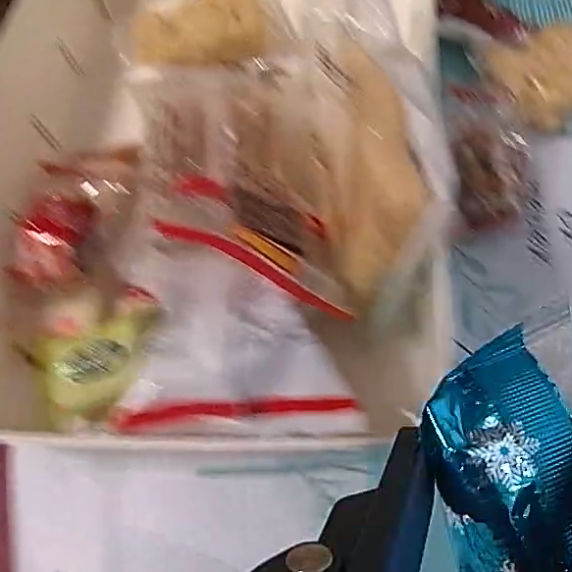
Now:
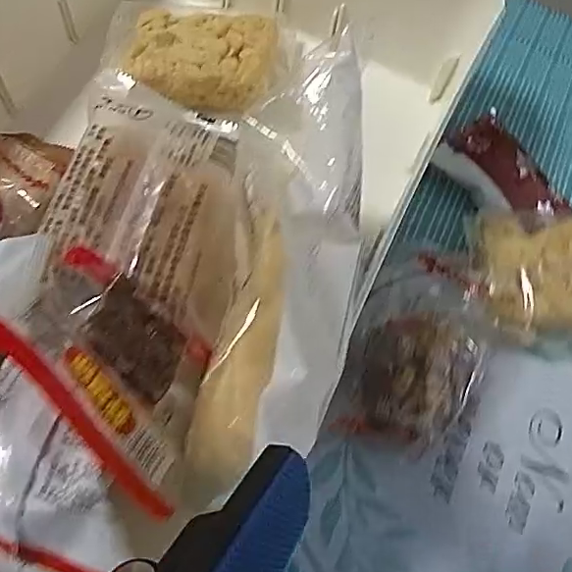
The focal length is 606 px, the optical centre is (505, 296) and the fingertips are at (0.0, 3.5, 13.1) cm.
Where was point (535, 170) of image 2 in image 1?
[500, 7]
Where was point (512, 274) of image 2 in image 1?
[522, 78]
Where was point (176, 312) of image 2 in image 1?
[286, 197]
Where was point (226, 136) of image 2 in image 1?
[261, 70]
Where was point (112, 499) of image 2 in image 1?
[309, 323]
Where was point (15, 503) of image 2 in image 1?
[232, 363]
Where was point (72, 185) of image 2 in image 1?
[157, 150]
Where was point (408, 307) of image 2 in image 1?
[458, 128]
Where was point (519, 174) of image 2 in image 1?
[491, 13]
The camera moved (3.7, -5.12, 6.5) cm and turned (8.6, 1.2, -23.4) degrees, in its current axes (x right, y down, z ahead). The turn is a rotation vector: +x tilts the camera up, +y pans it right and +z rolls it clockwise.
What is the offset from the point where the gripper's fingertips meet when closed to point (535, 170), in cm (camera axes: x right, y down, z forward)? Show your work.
Match in image 1: (500, 7)
Lens distortion: too large to triangulate
Estimated depth ~ 32.0 cm
Right of the camera = (x - centre x) * depth / focal length = (535 - 505) * 32.0 / 606 = 1.6 cm
Down from the camera = (y - centre y) * depth / focal length = (170 - 296) * 32.0 / 606 = -6.7 cm
Offset = (right, down, depth) - fingertips = (1.6, -6.7, 32.0) - (0.0, 3.5, 13.1) = (1.6, -10.2, 18.9) cm
Between the fingers? no
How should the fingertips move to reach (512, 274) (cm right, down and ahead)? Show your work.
Match in image 1: (522, 78)
Lens distortion: too large to triangulate
Estimated depth ~ 27.8 cm
Right of the camera = (x - centre x) * depth / focal length = (512 - 505) * 27.8 / 606 = 0.3 cm
Down from the camera = (y - centre y) * depth / focal length = (274 - 296) * 27.8 / 606 = -1.0 cm
Offset = (right, down, depth) - fingertips = (0.3, -1.0, 27.8) - (0.0, 3.5, 13.1) = (0.3, -4.5, 14.7) cm
Between the fingers? no
